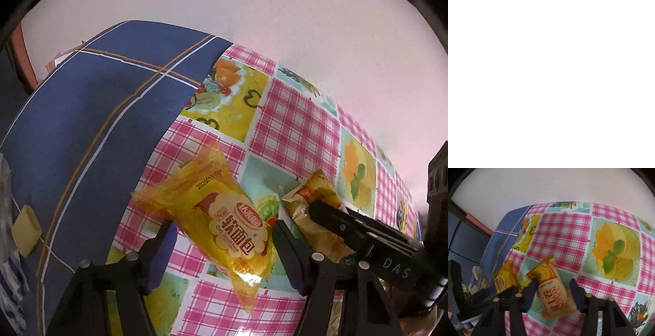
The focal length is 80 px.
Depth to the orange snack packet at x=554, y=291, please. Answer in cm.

9.4 cm.

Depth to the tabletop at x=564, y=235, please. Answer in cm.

15.3 cm.

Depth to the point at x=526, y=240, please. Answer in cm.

19.6 cm.

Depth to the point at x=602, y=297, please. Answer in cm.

9.9 cm.

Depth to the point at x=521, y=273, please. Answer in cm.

16.9 cm.

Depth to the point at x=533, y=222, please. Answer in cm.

20.1 cm.

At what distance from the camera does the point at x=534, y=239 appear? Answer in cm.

18.5 cm.

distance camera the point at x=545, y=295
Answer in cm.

9.5 cm.

